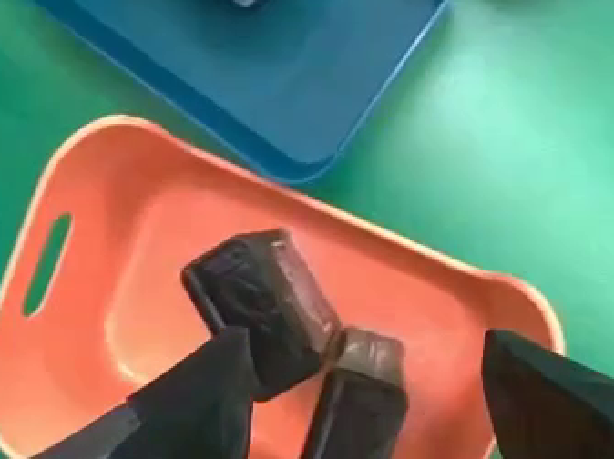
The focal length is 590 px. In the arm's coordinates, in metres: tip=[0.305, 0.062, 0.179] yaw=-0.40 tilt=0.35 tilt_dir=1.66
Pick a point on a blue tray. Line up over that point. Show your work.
Blue tray: at (277, 68)
Where the gripper would land: (399, 272)
Offset right in the picture ≈ -0.059 m
Offset up in the picture ≈ 0.098 m
Picture right, in the arm's axes = (cos(yaw), sin(yaw)) = (cos(-0.40), sin(-0.40)) = (0.921, -0.389)
Picture up, in the arm's axes = (-sin(yaw), cos(yaw)) = (0.389, 0.921)
Move = offset right × picture right + offset up × picture up = -0.059 × (0.921, -0.389) + 0.098 × (0.389, 0.921) = (-0.016, 0.113) m
Goal = tip + move = (0.305, 0.062) + (-0.016, 0.113) = (0.289, 0.175) m
Length of the move = √((-0.016)² + 0.113²) = 0.114 m
Already lined up (within 0.02 m)? 0.114 ≥ 0.02, so no
